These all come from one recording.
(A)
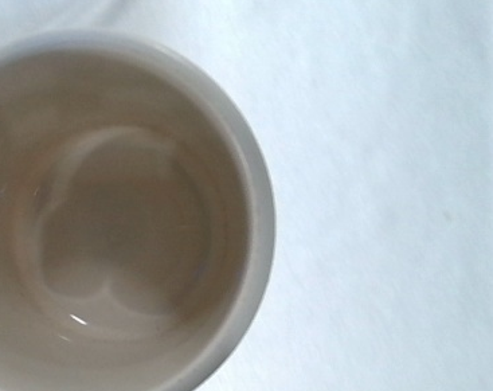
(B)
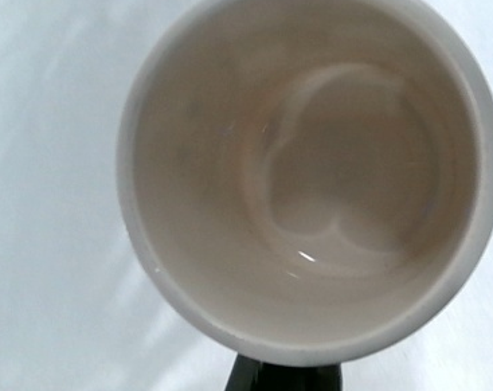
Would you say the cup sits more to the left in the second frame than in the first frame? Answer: No.
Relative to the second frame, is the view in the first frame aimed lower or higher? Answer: Higher.
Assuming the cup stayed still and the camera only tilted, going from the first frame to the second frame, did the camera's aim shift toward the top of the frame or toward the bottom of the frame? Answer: Toward the bottom of the frame.
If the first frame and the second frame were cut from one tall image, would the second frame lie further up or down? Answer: Down.
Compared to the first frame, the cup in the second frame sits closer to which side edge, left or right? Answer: Right.
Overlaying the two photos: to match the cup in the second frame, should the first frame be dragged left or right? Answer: Right.
